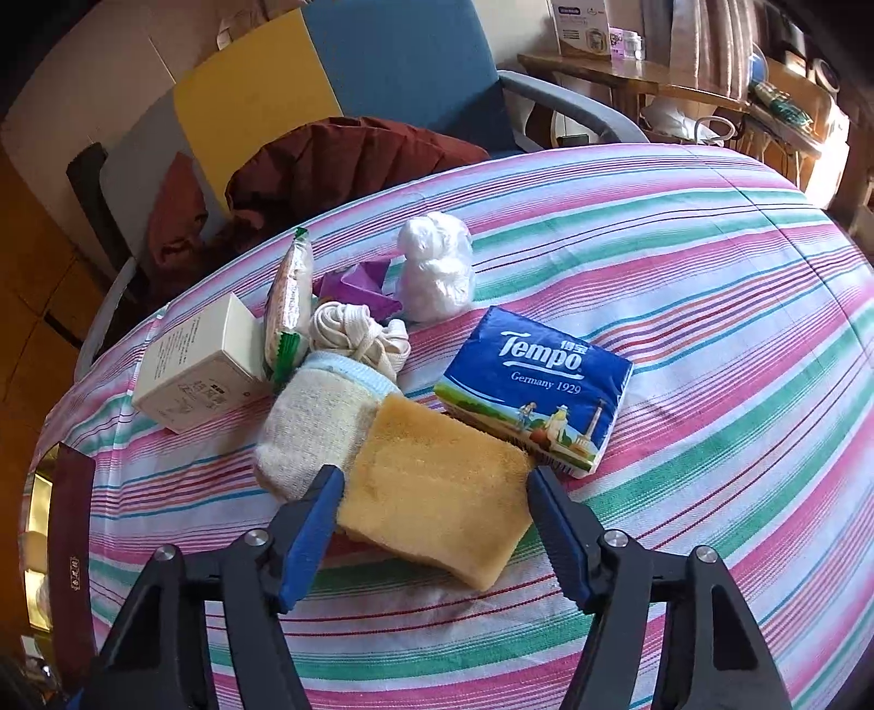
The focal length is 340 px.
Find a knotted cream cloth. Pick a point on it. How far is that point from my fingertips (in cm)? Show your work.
Where the fingertips would meet: at (437, 473), depth ≈ 12.9 cm
Knotted cream cloth: at (341, 329), depth ≈ 15.5 cm
Forward = object depth − fingertip depth = 15.5 − 12.9 = 2.6 cm
Right of the fingertips ≈ -4.6 cm
Down from the fingertips ≈ -6.1 cm
Straight-line distance = √(forward² + right² + down²) = √(2.6² + (-4.6)² + (-6.1)²) = 8.1 cm
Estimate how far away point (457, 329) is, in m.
0.18
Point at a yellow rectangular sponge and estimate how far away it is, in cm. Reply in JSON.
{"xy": [435, 491], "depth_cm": 11.2}
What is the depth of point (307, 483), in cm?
11.8
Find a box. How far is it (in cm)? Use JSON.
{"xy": [205, 368], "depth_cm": 15.8}
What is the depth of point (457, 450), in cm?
11.9
